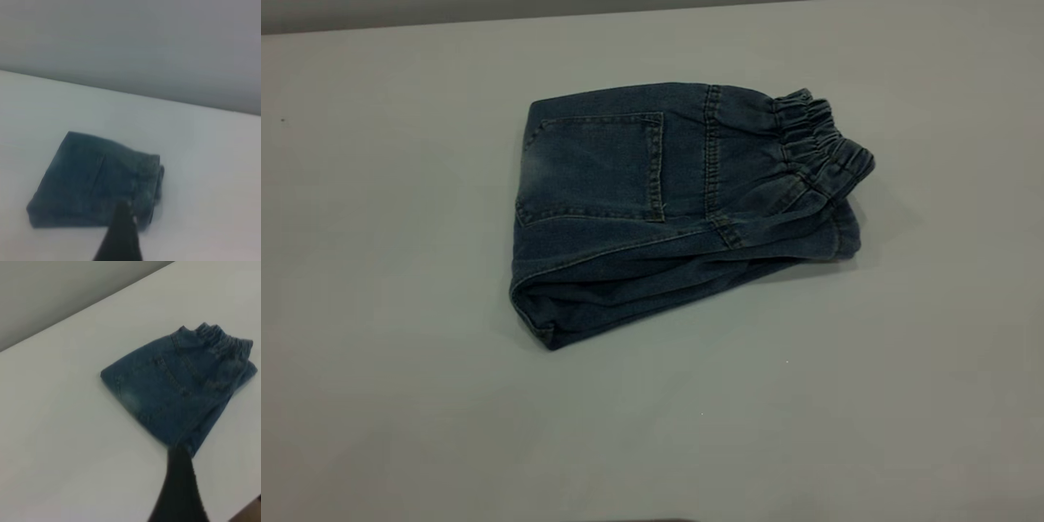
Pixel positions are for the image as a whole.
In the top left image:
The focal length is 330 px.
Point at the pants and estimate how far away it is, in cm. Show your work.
Pixel: (88, 182)
Edges: (42, 178), (161, 192)
Apparent span = √((161 - 42)² + (192 - 178)²) = 120 px
Physical span ≈ 25.6 cm
Distance = focal length · physical span / apparent span = 330 · 25.6 / 120 = 70.4 cm
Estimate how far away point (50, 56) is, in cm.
102.4
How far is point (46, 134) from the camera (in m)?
0.861
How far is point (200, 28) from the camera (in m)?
0.792
